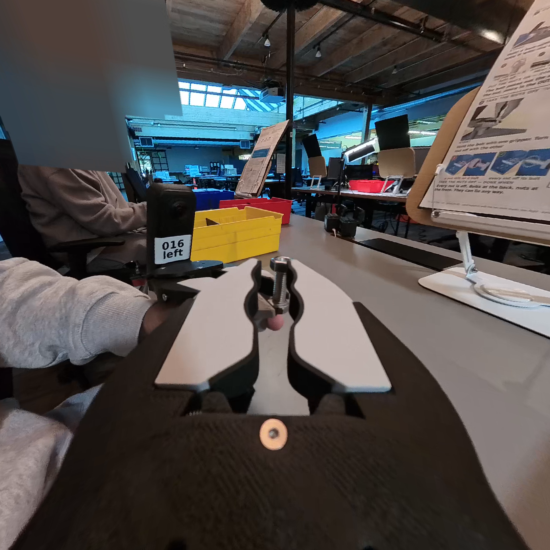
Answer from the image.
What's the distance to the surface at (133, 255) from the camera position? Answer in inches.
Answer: 40.1 in.
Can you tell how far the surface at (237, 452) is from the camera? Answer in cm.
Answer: 4.8 cm.
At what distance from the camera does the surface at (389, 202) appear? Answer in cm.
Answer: 205.6 cm.
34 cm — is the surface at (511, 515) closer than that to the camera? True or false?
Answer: True.
